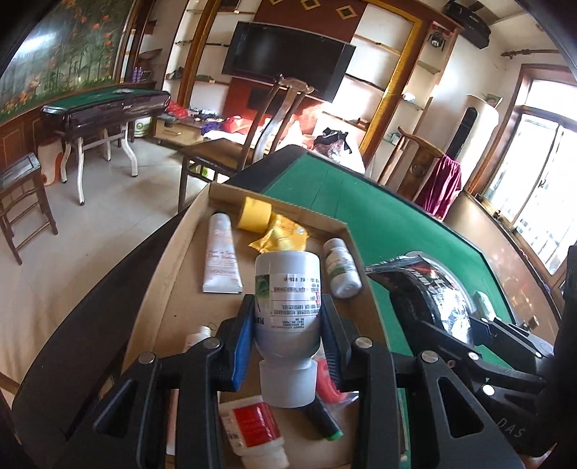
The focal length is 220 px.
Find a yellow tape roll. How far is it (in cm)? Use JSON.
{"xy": [255, 215], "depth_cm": 25.2}
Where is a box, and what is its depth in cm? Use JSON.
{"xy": [175, 305], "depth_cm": 17.1}
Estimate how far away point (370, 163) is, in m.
2.020
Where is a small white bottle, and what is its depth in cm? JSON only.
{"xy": [341, 269], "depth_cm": 24.1}
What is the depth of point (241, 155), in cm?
96.5
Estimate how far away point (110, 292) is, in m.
0.158
